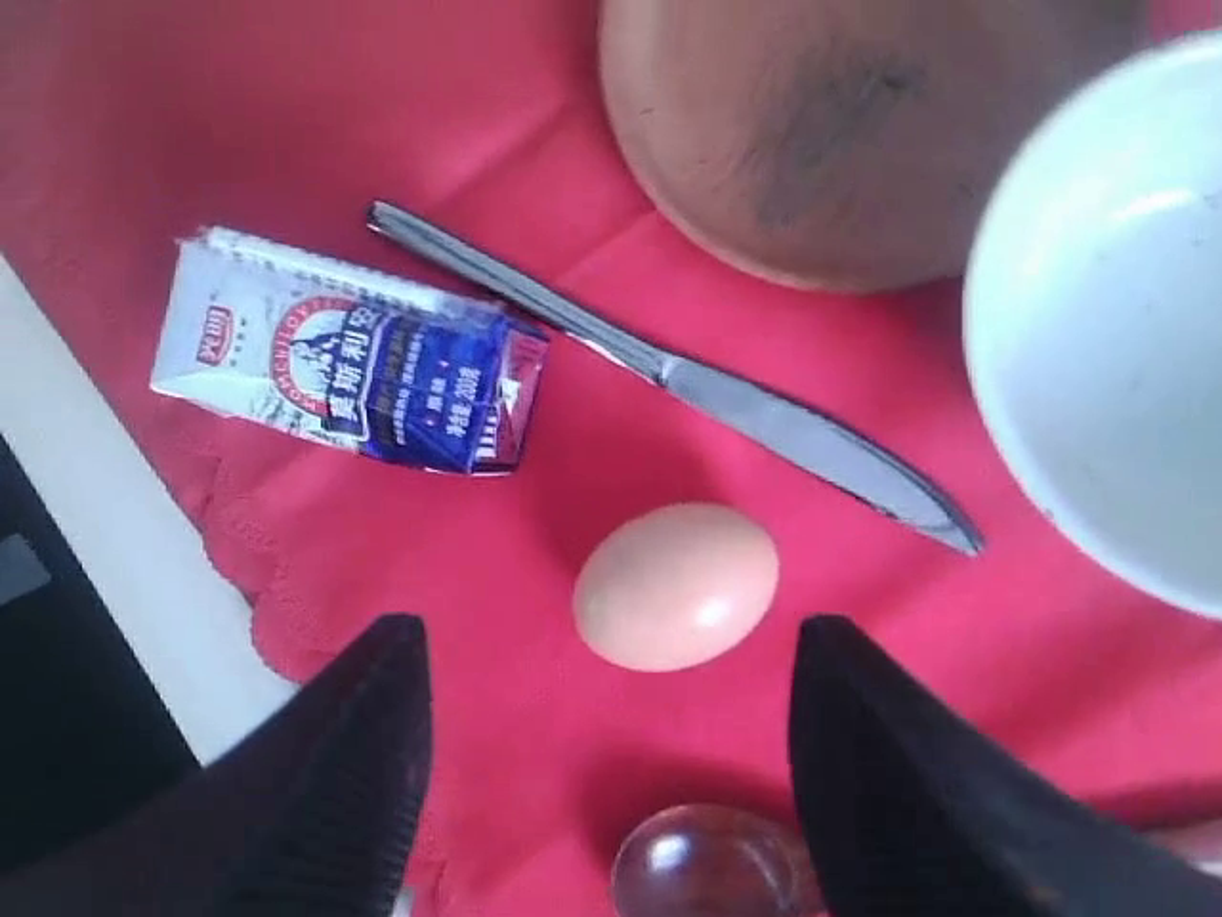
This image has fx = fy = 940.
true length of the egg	58 mm
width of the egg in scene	41 mm
